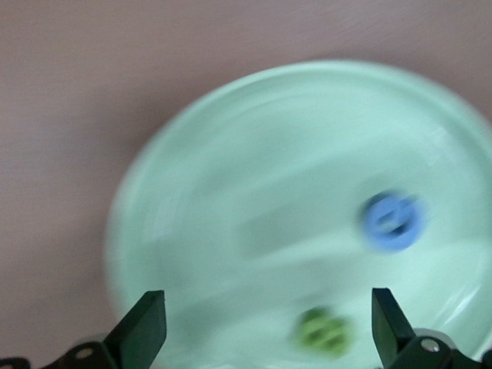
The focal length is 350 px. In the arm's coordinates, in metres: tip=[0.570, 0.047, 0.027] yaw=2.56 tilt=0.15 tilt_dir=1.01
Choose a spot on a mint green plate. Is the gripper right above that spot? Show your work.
Mint green plate: at (271, 148)
Going straight down, the gripper lands at: (270, 264)
Gap right in the image: about 0.002 m
Gap up in the image: about 0.065 m
Image right, in the arm's axes = (cos(yaw), sin(yaw)) = (cos(2.56), sin(2.56)) = (-0.836, 0.549)
Image up, in the arm's axes = (-sin(yaw), cos(yaw)) = (-0.549, -0.836)
Move = gap right * image right + gap up * image up = 0.002 * (-0.836, 0.549) + 0.065 * (-0.549, -0.836) = (-0.037, -0.053) m
Target = tip + move = (0.570, 0.047) + (-0.037, -0.053) = (0.533, -0.006) m
Distance to move = sqrt((-0.037)^2 + (-0.053)^2) = 0.065 m
Lined up (within 0.02 m)? 0.065 >= 0.02, so no
